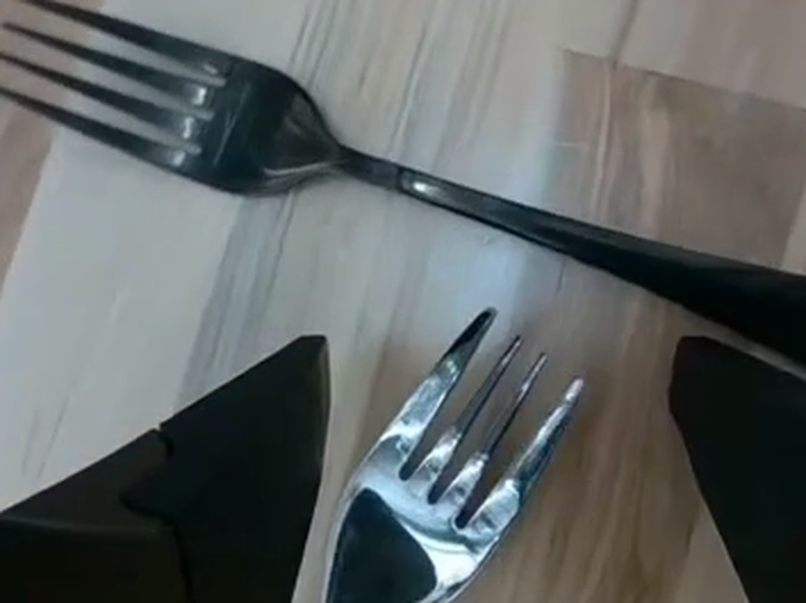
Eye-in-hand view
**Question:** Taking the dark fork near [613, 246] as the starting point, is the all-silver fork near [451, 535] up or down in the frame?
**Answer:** Down.

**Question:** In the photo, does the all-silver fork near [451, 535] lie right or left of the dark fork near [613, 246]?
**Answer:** Left.

